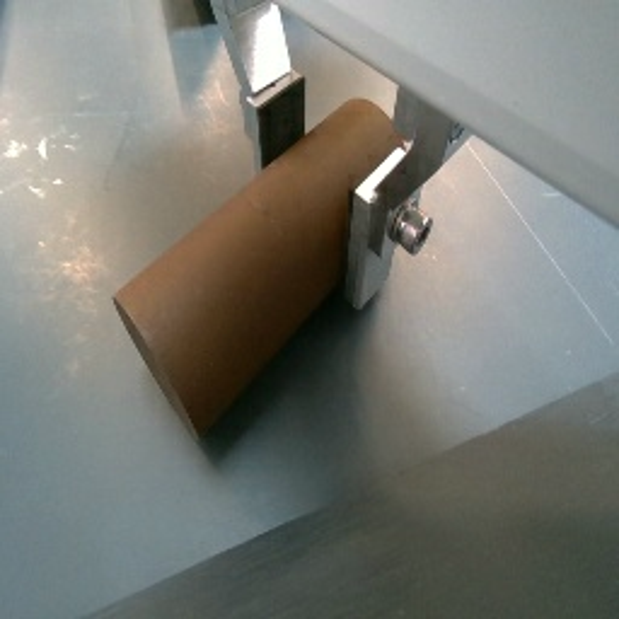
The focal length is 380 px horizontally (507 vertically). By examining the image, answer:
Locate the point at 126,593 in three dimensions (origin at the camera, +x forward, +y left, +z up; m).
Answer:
(0.103, 0.048, -0.059)

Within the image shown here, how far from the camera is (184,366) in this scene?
0.110 metres

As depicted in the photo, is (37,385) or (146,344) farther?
(37,385)

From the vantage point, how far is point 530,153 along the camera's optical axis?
60 millimetres

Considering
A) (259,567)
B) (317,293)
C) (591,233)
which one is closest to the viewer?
(259,567)

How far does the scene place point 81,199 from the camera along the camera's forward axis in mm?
176

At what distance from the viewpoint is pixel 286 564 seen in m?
0.092

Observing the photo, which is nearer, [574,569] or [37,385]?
[574,569]

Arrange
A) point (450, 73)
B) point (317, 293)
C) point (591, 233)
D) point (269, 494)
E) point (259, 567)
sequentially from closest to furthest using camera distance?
point (450, 73) → point (259, 567) → point (269, 494) → point (317, 293) → point (591, 233)

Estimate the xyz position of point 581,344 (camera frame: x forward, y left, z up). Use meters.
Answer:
(0.138, -0.103, -0.010)

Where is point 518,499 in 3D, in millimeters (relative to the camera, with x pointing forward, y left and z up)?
(86, -50, -33)

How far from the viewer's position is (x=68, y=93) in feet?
0.715

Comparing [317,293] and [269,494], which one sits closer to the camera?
[269,494]

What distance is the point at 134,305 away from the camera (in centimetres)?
11.2

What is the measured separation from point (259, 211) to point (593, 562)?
0.107 m

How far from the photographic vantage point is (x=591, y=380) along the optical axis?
0.131 metres

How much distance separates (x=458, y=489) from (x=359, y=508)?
0.026 m

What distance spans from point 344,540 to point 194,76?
0.212 metres

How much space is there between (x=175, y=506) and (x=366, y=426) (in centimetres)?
6.2

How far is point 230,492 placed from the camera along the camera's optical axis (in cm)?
11.5

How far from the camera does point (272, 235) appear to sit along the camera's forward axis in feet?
0.408

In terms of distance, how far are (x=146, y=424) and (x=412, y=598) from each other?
0.092m

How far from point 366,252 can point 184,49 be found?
0.183m
